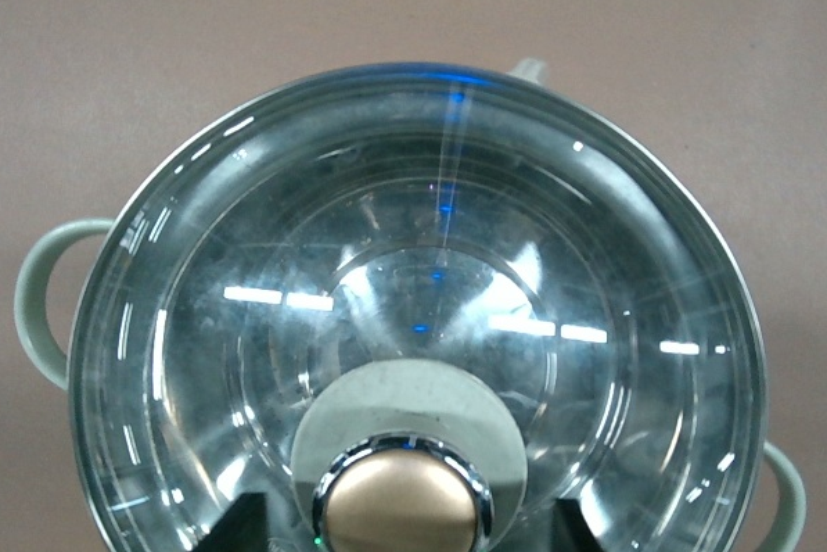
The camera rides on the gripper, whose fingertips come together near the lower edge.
Distance from the claw tips to the lid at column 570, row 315 is estimated at 9.3 cm.
